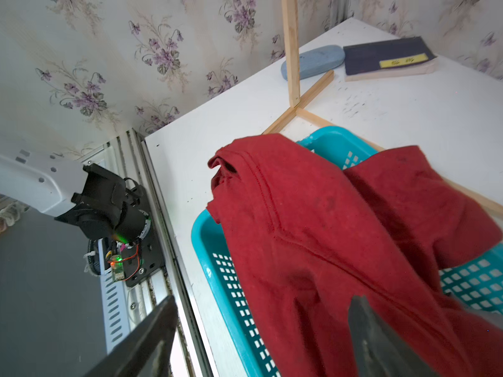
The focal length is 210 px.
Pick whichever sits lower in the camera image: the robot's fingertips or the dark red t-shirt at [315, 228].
the robot's fingertips
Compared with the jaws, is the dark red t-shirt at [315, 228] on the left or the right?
right
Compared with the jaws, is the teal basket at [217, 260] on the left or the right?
left
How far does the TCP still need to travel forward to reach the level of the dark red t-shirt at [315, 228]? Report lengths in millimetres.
80 millimetres
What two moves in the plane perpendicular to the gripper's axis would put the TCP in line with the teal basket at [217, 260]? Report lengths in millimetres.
left by 56 millimetres; down by 111 millimetres
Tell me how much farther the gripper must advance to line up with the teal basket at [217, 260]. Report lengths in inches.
5.5 inches
